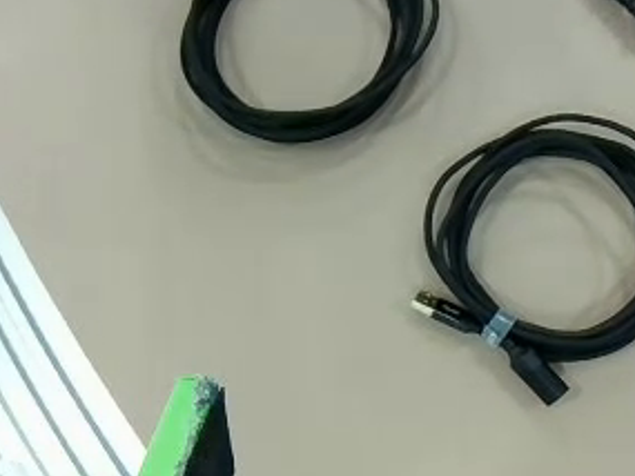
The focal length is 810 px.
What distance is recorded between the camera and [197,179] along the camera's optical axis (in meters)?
0.47

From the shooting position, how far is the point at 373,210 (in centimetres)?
45.0

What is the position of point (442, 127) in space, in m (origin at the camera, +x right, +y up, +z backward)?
(0.071, 0.063, -0.453)

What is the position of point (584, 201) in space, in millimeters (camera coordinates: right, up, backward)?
(149, 20, -431)

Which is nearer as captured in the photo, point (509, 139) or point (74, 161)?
point (509, 139)

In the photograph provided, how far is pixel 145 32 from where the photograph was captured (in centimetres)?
50.0

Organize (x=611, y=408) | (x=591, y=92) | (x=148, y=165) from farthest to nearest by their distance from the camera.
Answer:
(x=148, y=165), (x=591, y=92), (x=611, y=408)

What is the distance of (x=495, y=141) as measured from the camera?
431 mm

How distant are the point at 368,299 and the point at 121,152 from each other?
0.18 metres

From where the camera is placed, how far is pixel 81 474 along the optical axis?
1.960ft

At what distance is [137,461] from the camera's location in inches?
23.24

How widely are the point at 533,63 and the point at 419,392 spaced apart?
0.20 meters

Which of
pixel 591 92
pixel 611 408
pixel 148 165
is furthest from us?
pixel 148 165

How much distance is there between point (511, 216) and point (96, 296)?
247 mm

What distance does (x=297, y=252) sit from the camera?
45.3cm

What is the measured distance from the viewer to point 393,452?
0.42 metres

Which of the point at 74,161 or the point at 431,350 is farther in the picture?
the point at 74,161

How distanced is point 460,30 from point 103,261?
255mm

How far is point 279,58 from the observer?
480mm

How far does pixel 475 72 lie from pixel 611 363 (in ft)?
0.61

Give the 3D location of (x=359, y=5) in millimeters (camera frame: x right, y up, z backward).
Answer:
(24, 143, -478)

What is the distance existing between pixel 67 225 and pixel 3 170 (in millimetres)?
65

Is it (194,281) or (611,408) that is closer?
(611,408)
